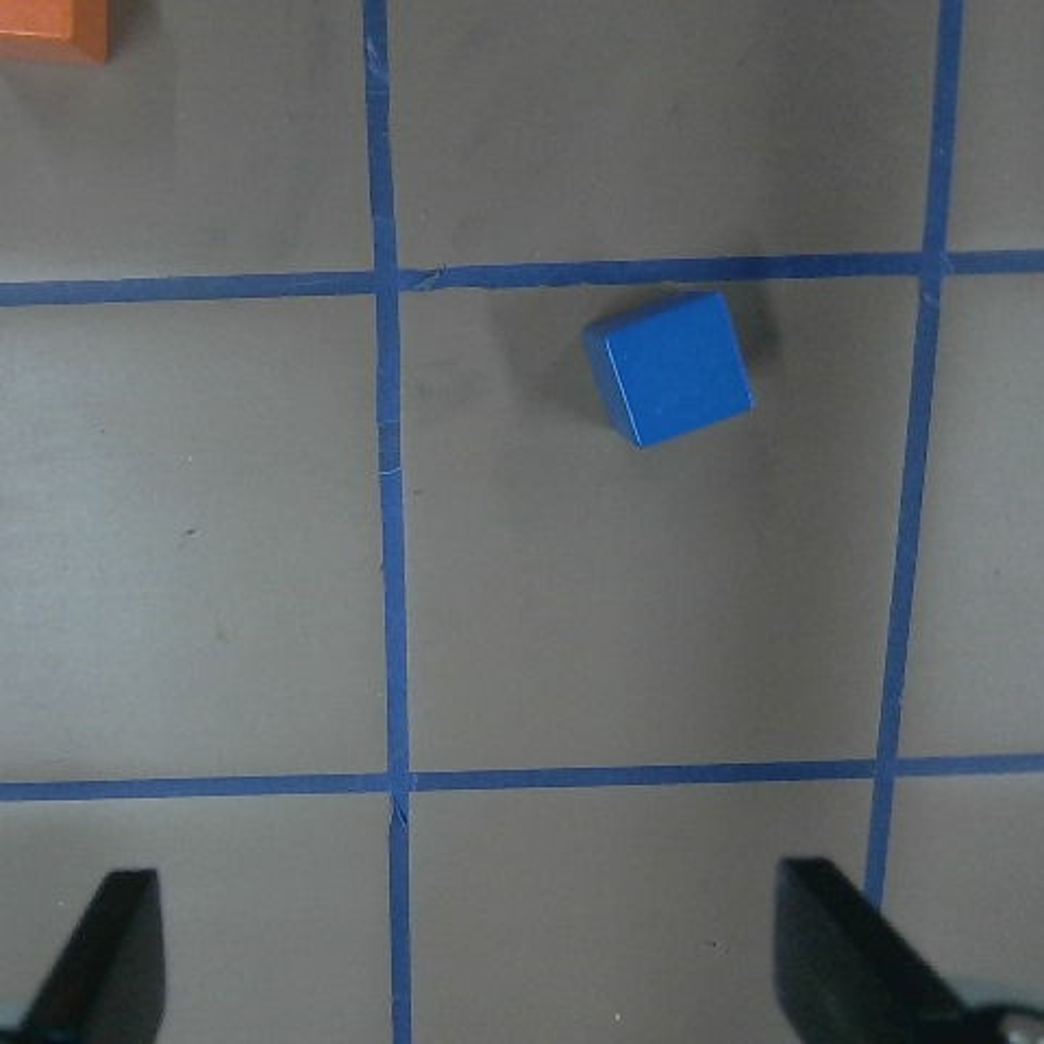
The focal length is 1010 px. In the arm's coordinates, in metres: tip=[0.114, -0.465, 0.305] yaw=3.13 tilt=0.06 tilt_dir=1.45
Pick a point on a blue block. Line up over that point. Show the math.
Blue block: at (666, 359)
Spot straight below the gripper: (418, 535)
Gap right in the picture ≈ 0.098 m
Gap up in the picture ≈ 0.078 m
Picture right, in the arm's axes = (cos(yaw), sin(yaw)) = (cos(3.13), sin(3.13)) = (-1.000, 0.012)
Picture up, in the arm's axes = (-sin(yaw), cos(yaw)) = (-0.012, -1.000)
Move = gap right × picture right + gap up × picture up = 0.098 × (-1.000, 0.012) + 0.078 × (-0.012, -1.000) = (-0.099, -0.077) m
Goal = tip + move = (0.114, -0.465) + (-0.099, -0.077) = (0.015, -0.542) m
Distance to move = √((-0.099)² + (-0.077)²) = 0.125 m
Lined up to begin with (within 0.02 m)? 0.125 ≥ 0.02, so no
